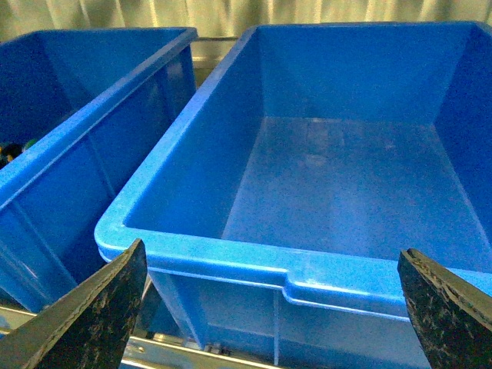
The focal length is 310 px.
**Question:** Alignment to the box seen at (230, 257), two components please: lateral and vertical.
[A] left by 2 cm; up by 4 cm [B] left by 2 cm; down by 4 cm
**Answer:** B

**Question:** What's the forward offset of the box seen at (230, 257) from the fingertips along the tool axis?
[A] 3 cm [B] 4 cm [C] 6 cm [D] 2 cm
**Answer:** B

